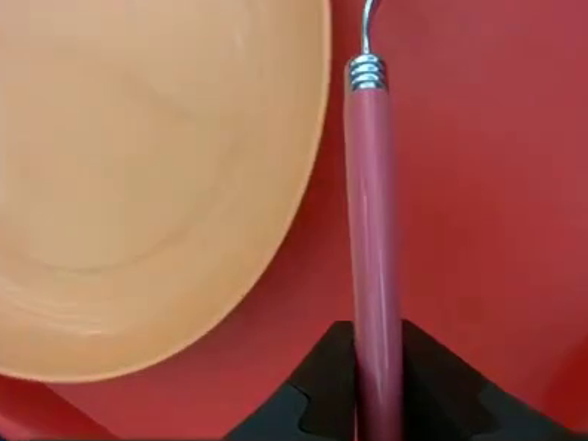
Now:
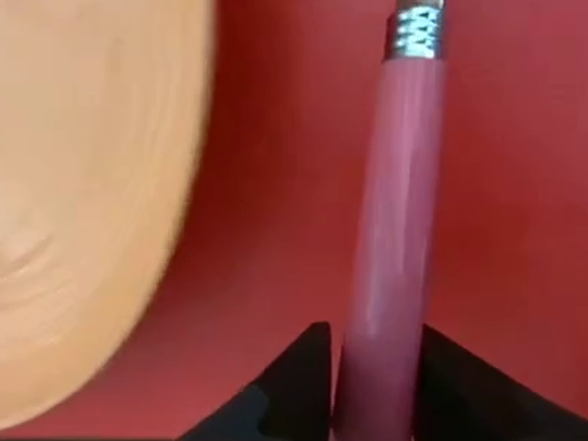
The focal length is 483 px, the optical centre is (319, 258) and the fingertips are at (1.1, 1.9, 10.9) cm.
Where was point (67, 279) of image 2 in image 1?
[178, 272]
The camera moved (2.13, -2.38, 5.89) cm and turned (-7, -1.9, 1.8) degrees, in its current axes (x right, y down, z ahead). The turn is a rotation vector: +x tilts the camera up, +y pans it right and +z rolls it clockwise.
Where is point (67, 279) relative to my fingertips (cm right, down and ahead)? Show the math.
Same point in image 1: (178, 272)
Lens distortion: small
Corrected for the turn = (178, 272) rotated by (7, 1.9, -1.8) degrees = (194, 217)
Disparity in x = 194 - 67 = 127 px
Pixels from centre = 194 - 319 = -125 px
Depth = (focal length · move right - pixels from centre · move ahead) / disparity = (483 · 2.13 - (-125) · 5.89) / 127 = (1028.79 - (-736.25)) / 127 = 1765.04 / 127 = 13.9 cm
Right of the camera = (x - centre x) · depth / focal length = (67 - 319) · 13.9 / 483 = -7.3 cm
Down from the camera = (y - centre y) · depth / focal length = (279 - 258) · 13.9 / 483 = 0.6 cm
From the fingertips = (right, down, depth) - fingertips = (-7.3, 0.6, 13.9) - (1.1, 1.9, 10.9) = (-8.4, -1.3, 3.0) cm
Between the fingers? no
